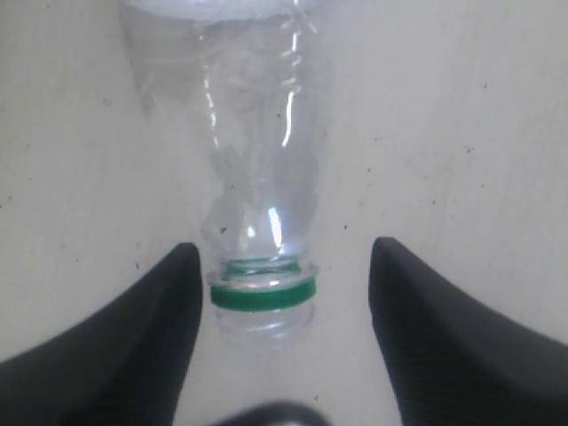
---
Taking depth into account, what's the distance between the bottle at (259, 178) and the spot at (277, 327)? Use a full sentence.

Measured in 3D, the distance from the bottle at (259, 178) to the spot at (277, 327) is 57mm.

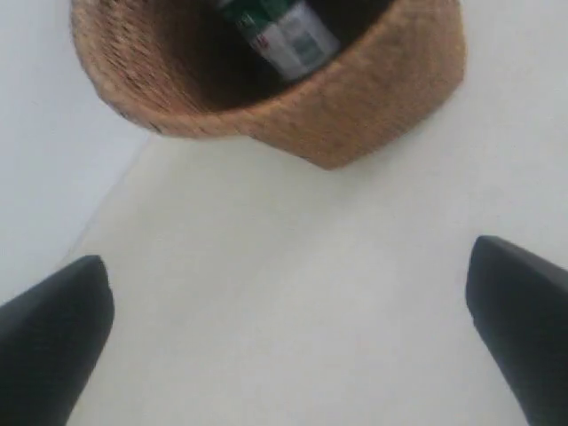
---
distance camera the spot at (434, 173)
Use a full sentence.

The spot at (434, 173) appears at a camera distance of 415mm.

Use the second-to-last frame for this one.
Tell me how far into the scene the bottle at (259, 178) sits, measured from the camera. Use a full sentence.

Judging by eye, the bottle at (259, 178) is 163mm from the camera.

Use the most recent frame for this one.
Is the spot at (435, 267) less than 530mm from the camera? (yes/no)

yes

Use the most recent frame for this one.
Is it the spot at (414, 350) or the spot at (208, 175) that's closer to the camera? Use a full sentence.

When the spot at (414, 350) and the spot at (208, 175) are compared by distance to the camera, the closer is the spot at (414, 350).

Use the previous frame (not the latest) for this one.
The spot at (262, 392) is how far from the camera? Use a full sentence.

The spot at (262, 392) appears at a camera distance of 168mm.

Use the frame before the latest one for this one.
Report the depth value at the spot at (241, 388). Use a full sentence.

The camera is separated from the spot at (241, 388) by 170mm.

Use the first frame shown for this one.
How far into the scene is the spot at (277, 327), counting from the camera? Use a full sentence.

The camera's distance to the spot at (277, 327) comes out to 165mm.

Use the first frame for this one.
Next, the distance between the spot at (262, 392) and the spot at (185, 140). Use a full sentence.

Measured in 3D, the distance from the spot at (262, 392) to the spot at (185, 140) is 101mm.

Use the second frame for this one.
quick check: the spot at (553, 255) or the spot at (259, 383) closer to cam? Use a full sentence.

Depth-wise, of the spot at (553, 255) and the spot at (259, 383), the nearer is the spot at (553, 255).

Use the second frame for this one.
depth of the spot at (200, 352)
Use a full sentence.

The camera is separated from the spot at (200, 352) by 502mm.

